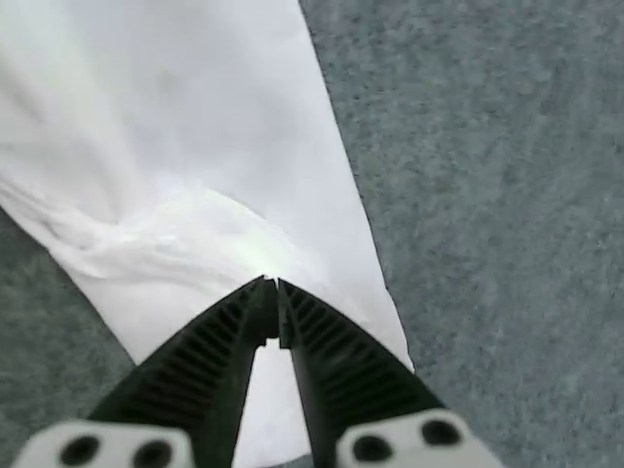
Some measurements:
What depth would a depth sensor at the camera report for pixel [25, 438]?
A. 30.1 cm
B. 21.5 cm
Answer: B
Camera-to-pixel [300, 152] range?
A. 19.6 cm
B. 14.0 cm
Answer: A
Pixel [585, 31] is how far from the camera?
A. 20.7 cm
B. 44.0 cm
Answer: A
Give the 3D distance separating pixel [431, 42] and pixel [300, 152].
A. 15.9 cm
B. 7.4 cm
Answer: B
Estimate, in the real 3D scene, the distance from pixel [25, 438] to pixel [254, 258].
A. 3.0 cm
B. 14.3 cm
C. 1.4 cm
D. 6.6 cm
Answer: B
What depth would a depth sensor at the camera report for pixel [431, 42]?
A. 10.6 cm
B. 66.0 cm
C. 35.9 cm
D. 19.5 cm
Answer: D
